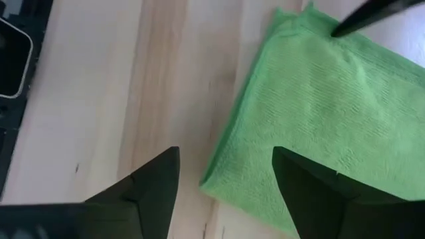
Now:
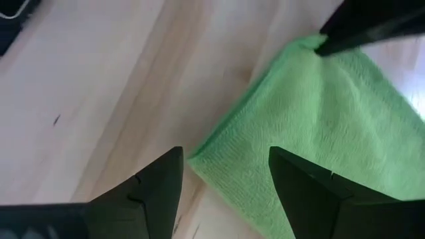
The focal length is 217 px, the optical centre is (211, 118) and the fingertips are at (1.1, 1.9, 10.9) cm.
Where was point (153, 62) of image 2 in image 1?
[142, 93]
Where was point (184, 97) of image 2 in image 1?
[178, 120]
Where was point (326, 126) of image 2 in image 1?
[323, 113]
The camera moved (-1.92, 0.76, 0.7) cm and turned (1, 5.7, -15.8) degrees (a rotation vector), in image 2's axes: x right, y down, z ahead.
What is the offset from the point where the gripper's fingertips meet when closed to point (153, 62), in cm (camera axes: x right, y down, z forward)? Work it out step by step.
Same point in image 1: (142, 93)
Lens distortion: small
Without the rotation = (142, 93) rotated by (-1, -5.7, 15.8) degrees = (127, 75)
Parallax in x = 127 - 153 = -26 px
Pixels from centre = 127 - 211 = -84 px
Depth = (focal length * move right - pixels from centre * move ahead) / parallax = (217 * (-1.92) - (-84) * 0.7) / (-26) = (-416.64 - (-58.8)) / (-26) = -357.84 / (-26) = 13.8 cm
Right of the camera = (x - centre x) * depth / focal length = (153 - 211) * 13.8 / 217 = -3.7 cm
Down from the camera = (y - centre y) * depth / focal length = (62 - 118) * 13.8 / 217 = -3.6 cm
From the fingertips = (right, down, depth) - fingertips = (-3.7, -3.6, 13.8) - (1.1, 1.9, 10.9) = (-4.8, -5.5, 2.9) cm
Would closing now pinch that exact spot? no
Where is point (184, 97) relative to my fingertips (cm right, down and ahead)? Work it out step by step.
Same point in image 1: (178, 120)
Lens distortion: small
Without the rotation = (178, 120) rotated by (-1, -5.7, 15.8) degrees = (156, 112)
Parallax in x = 156 - 184 = -28 px
Pixels from centre = 156 - 211 = -55 px
Depth = (focal length * move right - pixels from centre * move ahead) / parallax = (217 * (-1.92) - (-55) * 0.7) / (-28) = (-416.64 - (-38.5)) / (-28) = -378.14 / (-28) = 13.5 cm
Right of the camera = (x - centre x) * depth / focal length = (184 - 211) * 13.5 / 217 = -1.7 cm
Down from the camera = (y - centre y) * depth / focal length = (97 - 118) * 13.5 / 217 = -1.3 cm
From the fingertips = (right, down, depth) - fingertips = (-1.7, -1.3, 13.5) - (1.1, 1.9, 10.9) = (-2.8, -3.2, 2.6) cm
Would closing now pinch that exact spot? no
